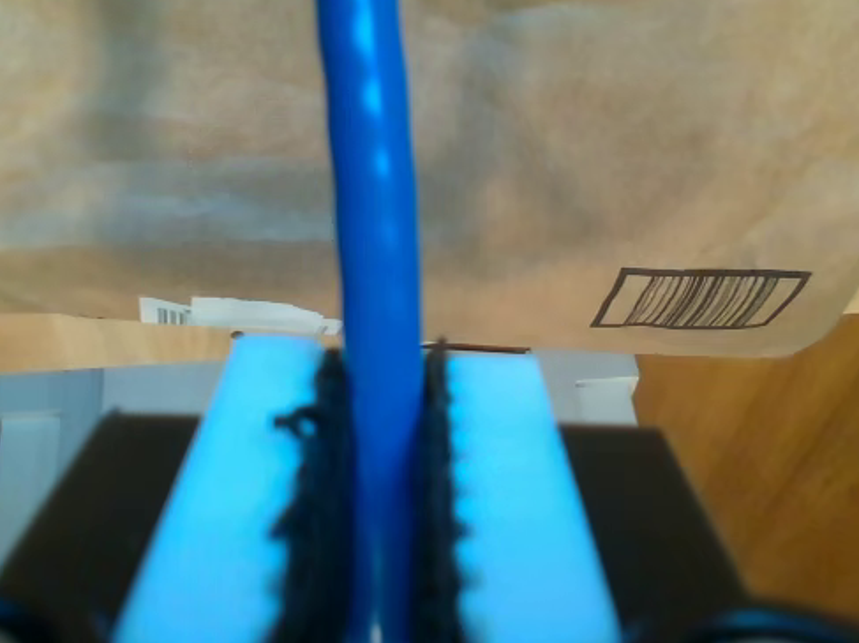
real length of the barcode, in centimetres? 7.1 centimeters
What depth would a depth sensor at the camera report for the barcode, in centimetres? 39.3 centimeters
